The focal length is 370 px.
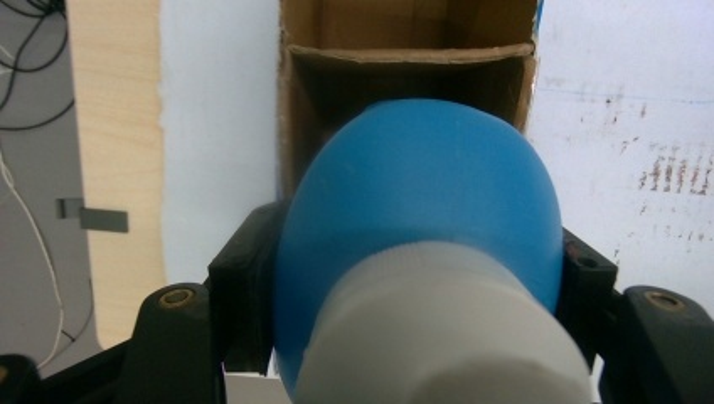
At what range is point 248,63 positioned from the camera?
0.991ft

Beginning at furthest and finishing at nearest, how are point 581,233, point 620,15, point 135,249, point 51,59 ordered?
point 51,59 → point 135,249 → point 581,233 → point 620,15

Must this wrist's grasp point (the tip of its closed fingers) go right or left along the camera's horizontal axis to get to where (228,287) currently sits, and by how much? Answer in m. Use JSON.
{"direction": "left", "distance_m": 0.035}

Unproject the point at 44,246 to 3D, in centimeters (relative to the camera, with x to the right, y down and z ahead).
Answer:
(-90.0, 12.7, 104.2)

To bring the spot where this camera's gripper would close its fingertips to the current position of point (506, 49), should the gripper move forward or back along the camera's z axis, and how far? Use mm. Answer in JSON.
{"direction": "forward", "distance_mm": 26}

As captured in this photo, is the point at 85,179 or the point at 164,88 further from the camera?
the point at 85,179

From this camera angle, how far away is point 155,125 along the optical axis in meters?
0.325

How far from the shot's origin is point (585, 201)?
323 millimetres

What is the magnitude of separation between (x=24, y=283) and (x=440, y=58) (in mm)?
1401

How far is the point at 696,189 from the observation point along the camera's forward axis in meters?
0.321

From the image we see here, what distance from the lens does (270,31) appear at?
29.6cm

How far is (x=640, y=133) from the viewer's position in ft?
1.016

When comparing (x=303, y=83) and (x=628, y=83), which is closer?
(x=303, y=83)

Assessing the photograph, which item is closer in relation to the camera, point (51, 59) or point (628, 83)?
point (628, 83)

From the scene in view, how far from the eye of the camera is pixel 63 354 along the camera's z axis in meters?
1.119

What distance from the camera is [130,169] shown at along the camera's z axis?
1.101ft

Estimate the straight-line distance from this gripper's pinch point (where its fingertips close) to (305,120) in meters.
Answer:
0.102

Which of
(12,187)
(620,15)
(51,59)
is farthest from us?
(12,187)

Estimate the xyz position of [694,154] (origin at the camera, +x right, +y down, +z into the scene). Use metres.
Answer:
(0.291, -0.042, 0.314)

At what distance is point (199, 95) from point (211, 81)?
0.051 ft

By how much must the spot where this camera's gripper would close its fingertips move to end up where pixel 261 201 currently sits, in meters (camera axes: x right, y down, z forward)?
(-0.095, -0.009, 0.214)

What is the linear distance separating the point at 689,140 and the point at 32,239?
4.673ft

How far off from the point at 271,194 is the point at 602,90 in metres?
0.294

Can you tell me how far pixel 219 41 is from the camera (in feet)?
0.980

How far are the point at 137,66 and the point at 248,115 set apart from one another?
0.106 m

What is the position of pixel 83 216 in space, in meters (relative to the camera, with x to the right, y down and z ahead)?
(-0.262, 0.013, 0.346)

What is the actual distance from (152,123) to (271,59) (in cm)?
12.5
